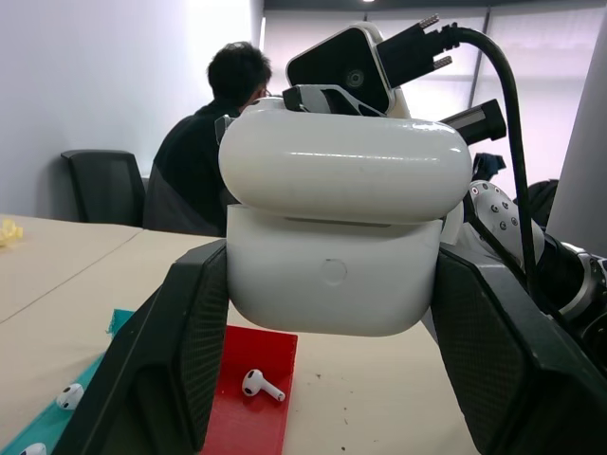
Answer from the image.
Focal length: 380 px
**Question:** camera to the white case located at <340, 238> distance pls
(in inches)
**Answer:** 3.4 inches, roughly.

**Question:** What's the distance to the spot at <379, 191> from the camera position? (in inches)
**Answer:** Approximately 3.0 inches.

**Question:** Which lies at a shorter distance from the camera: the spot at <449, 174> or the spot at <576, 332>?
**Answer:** Looks like the spot at <449, 174>.

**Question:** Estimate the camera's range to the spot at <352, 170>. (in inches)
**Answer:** 2.9 inches.

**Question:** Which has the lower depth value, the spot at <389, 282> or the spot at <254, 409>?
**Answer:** The spot at <389, 282> is closest.

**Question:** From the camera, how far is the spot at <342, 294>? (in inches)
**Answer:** It's about 3.4 inches away.

